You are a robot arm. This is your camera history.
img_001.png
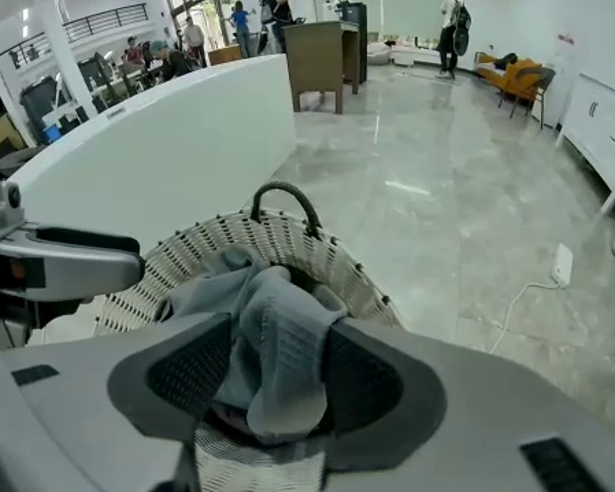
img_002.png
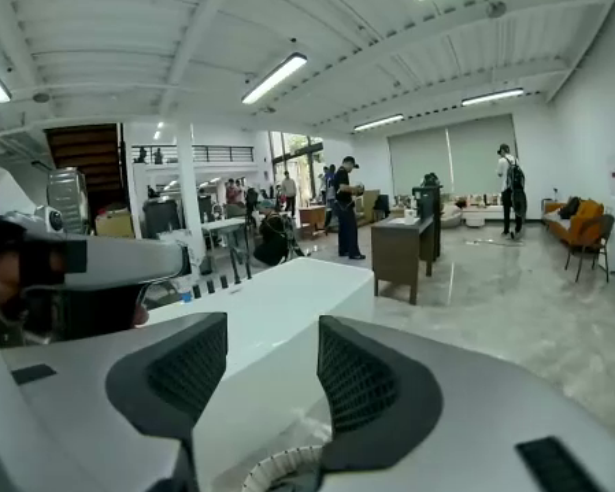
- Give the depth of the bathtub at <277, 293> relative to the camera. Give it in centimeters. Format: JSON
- {"estimate_cm": 125.1}
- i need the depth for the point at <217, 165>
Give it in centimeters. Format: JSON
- {"estimate_cm": 430.8}
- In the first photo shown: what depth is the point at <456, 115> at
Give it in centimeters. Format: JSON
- {"estimate_cm": 151.6}
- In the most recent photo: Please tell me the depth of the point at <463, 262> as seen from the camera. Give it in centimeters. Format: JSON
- {"estimate_cm": 262.9}
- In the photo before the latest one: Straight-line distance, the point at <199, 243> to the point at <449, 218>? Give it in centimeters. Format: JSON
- {"estimate_cm": 93.4}
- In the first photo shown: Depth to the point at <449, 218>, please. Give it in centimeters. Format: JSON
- {"estimate_cm": 81.4}
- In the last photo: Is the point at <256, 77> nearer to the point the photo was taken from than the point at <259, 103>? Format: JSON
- {"estimate": true}
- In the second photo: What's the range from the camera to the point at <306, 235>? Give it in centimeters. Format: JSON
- {"estimate_cm": 497.0}
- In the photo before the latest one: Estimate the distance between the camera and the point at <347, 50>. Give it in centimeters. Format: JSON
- {"estimate_cm": 163.5}
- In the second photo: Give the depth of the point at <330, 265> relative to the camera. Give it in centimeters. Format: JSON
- {"estimate_cm": 164.3}
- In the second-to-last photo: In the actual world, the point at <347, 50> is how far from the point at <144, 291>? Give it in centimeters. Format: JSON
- {"estimate_cm": 262.4}
